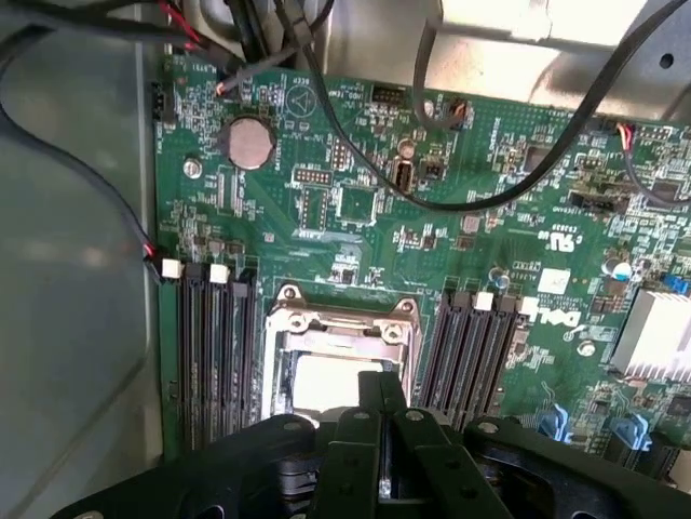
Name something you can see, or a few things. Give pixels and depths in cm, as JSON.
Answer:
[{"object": "coin battery", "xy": [249, 141], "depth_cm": 17.6}, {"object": "cpu", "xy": [325, 384], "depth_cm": 21.3}, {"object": "green motherboard", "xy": [356, 205], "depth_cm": 19.0}]

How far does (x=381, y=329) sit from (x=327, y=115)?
0.340 feet

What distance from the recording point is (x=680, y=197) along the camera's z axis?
0.186 metres

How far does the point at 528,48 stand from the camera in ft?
0.590

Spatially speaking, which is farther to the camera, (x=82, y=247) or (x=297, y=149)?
(x=297, y=149)

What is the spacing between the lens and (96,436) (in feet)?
0.555

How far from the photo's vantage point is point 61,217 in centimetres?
13.0

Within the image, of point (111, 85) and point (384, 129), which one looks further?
point (384, 129)

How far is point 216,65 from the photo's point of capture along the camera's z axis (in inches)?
5.52

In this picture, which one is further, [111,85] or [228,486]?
[111,85]

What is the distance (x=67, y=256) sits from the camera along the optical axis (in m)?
0.135

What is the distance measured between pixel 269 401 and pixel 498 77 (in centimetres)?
19.1

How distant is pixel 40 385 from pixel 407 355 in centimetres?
15.0

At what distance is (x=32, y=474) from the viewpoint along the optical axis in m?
0.131

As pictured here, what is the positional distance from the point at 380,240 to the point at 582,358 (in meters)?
0.122

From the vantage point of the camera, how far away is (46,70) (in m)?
0.114

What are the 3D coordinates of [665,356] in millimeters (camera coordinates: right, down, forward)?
(151, 43, 198)

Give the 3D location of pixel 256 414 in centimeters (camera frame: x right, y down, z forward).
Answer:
(-4.8, 8.1, 23.0)
